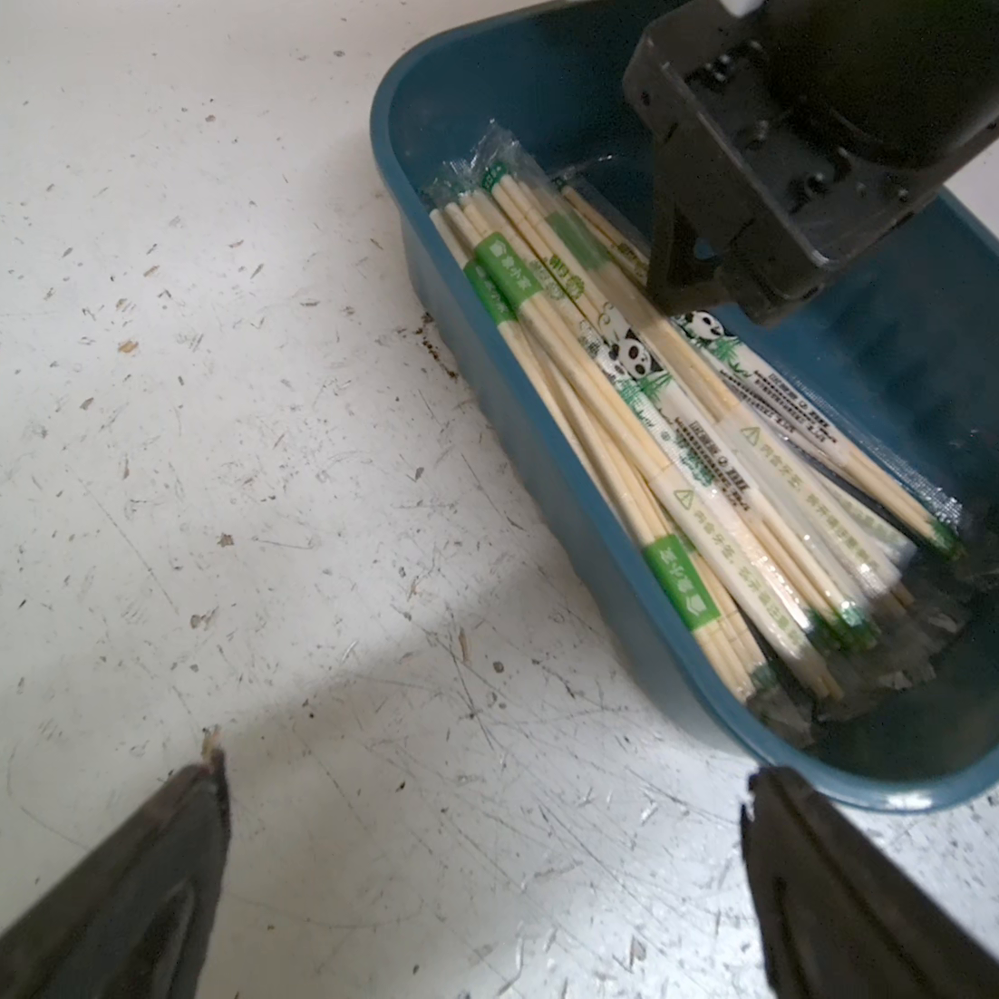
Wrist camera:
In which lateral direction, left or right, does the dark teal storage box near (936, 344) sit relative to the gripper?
Pretty sure it's right.
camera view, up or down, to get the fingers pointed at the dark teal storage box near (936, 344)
Looks like up.
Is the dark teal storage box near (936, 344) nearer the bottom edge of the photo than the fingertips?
No.
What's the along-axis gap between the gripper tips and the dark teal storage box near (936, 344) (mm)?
150 mm.
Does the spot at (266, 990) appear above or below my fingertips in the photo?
In the photo, the spot at (266, 990) is below the fingertips.
